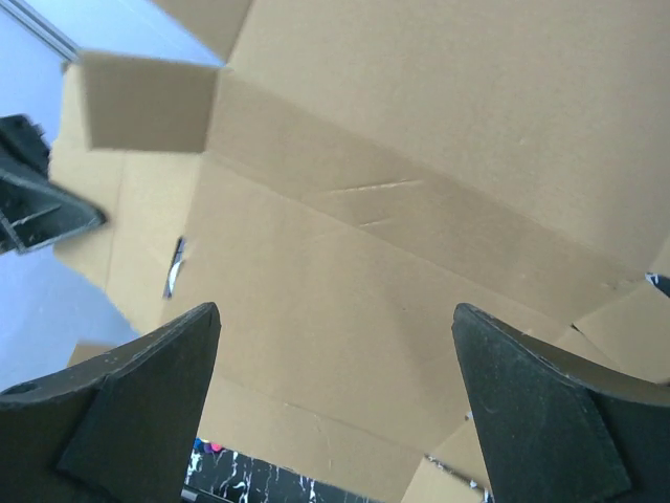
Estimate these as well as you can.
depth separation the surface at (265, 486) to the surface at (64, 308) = 0.197 m
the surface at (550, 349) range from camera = 0.097 m
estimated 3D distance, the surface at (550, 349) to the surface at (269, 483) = 0.598 m
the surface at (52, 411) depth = 0.062 m
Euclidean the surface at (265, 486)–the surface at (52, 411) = 0.614 m
